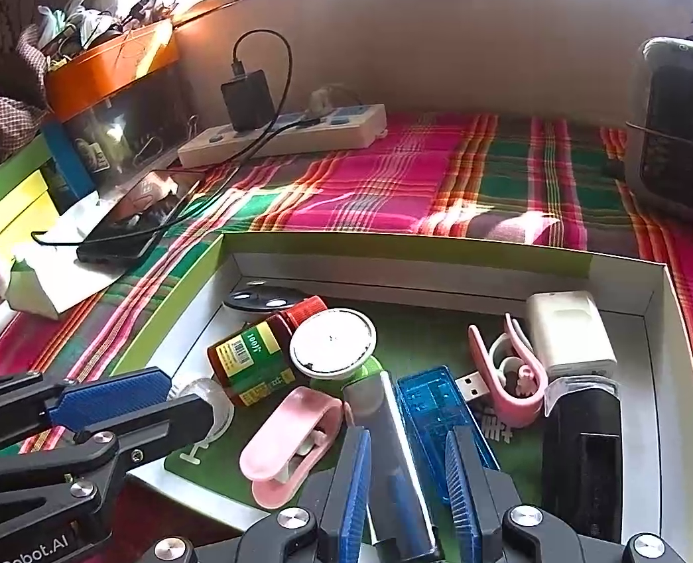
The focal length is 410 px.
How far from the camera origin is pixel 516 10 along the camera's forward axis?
1.121ft

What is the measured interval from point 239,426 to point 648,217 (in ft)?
0.957

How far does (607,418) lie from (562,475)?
0.024 m

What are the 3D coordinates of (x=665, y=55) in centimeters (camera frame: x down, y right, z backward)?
(-16.0, 19.6, -17.5)

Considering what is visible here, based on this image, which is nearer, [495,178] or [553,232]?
[553,232]

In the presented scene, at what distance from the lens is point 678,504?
0.088 metres

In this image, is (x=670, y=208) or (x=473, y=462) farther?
(x=670, y=208)

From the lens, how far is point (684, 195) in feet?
0.690

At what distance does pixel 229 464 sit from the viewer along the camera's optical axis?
0.519 ft

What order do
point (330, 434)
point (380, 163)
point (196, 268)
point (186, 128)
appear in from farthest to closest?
point (186, 128) → point (380, 163) → point (196, 268) → point (330, 434)

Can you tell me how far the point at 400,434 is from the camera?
112mm

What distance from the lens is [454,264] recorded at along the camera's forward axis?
0.192m

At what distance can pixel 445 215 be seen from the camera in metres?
0.269

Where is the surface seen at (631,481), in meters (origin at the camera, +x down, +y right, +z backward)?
(0.073, 0.106, -0.112)

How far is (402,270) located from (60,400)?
0.563 feet

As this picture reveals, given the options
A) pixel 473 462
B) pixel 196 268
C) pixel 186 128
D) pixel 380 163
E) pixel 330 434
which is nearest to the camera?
pixel 473 462

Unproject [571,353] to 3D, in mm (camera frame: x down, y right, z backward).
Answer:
(26, 87, -139)

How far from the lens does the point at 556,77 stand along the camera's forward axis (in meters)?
0.367

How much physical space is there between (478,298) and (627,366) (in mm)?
80

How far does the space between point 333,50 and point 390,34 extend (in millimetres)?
79

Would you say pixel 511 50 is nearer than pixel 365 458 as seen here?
No

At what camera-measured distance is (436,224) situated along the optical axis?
259 mm

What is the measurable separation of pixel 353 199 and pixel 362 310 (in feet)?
0.408
